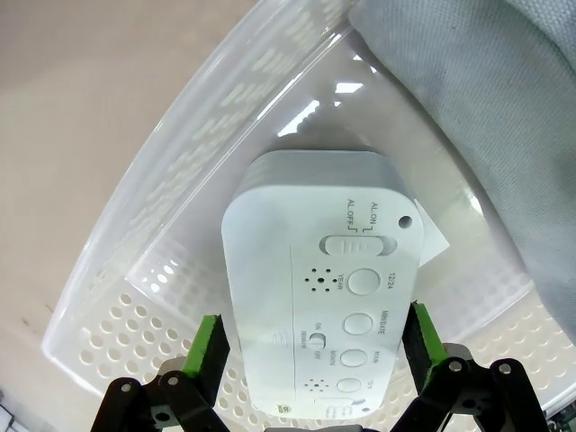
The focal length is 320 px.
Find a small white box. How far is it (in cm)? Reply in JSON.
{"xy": [324, 298], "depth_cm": 11.3}
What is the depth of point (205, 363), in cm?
11.0
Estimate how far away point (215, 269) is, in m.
0.176
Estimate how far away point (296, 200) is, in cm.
9.8
